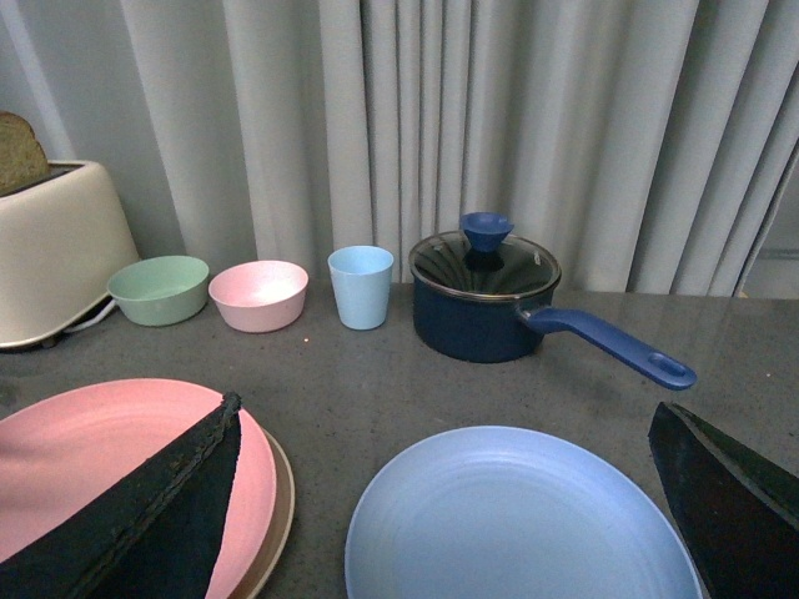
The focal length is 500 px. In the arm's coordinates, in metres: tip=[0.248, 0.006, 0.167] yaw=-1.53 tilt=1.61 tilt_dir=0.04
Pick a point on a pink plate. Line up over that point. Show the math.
Pink plate: at (76, 442)
Spot straight below the gripper: below the image
Offset right in the image ≈ -0.284 m
Offset up in the image ≈ 0.231 m
Image right, in the arm's axes = (cos(yaw), sin(yaw)) = (cos(-1.53), sin(-1.53)) = (0.041, -0.999)
Image up, in the arm's axes = (-sin(yaw), cos(yaw)) = (0.999, 0.041)
Move = offset right × image right + offset up × image up = -0.284 × (0.041, -0.999) + 0.231 × (0.999, 0.041) = (0.219, 0.293) m
Goal = tip + move = (0.248, 0.006) + (0.219, 0.293) = (0.467, 0.299) m
Distance to move = √(0.219² + 0.293²) = 0.366 m
Lined up before moving (within 0.02 m)? 0.366 ≥ 0.02, so no
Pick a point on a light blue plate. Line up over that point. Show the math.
Light blue plate: at (483, 512)
Spot straight below the gripper: below the image
Offset right in the image ≈ 0.049 m
Offset up in the image ≈ 0.183 m
Image right, in the arm's axes = (cos(yaw), sin(yaw)) = (cos(-1.53), sin(-1.53)) = (0.041, -0.999)
Image up, in the arm's axes = (-sin(yaw), cos(yaw)) = (0.999, 0.041)
Move = offset right × image right + offset up × image up = 0.049 × (0.041, -0.999) + 0.183 × (0.999, 0.041) = (0.185, -0.041) m
Goal = tip + move = (0.248, 0.006) + (0.185, -0.041) = (0.433, -0.035) m
Distance to move = √(0.185² + (-0.041)²) = 0.189 m
Lined up before moving (within 0.02 m)? 0.189 ≥ 0.02, so no
